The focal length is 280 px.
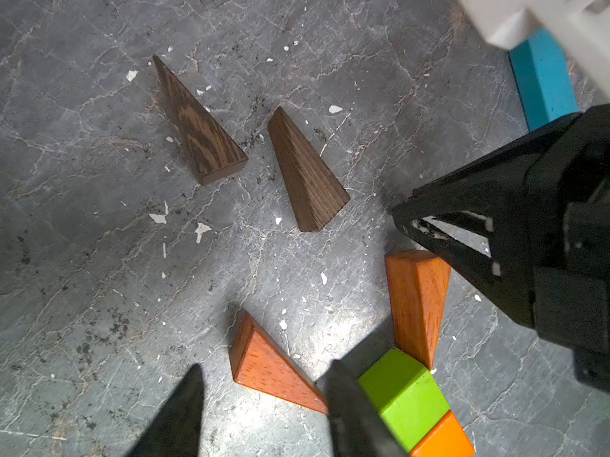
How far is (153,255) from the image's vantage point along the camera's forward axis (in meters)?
0.143

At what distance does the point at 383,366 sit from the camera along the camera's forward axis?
18.1 cm

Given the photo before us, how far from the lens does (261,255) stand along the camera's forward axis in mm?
164

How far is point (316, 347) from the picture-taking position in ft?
0.578

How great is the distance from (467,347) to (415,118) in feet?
0.500

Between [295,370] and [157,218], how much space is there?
104mm

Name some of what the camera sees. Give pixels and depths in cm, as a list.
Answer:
- green-and-orange block (404, 396): 16.2 cm

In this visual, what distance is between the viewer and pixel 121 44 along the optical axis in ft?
0.452

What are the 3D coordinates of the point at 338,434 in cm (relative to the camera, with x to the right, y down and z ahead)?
(1.0, 6.2, 9.4)

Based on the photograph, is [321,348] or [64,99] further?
[321,348]

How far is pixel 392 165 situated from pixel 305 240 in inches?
2.98

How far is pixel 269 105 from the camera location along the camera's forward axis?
0.546 feet

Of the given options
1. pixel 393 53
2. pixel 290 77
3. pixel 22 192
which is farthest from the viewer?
pixel 393 53

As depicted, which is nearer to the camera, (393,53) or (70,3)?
(70,3)

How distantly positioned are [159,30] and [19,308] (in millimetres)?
155

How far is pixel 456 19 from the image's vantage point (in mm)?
213

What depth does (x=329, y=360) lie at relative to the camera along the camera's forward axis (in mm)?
179

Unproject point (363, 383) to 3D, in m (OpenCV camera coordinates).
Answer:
(0.033, 0.087, 0.178)
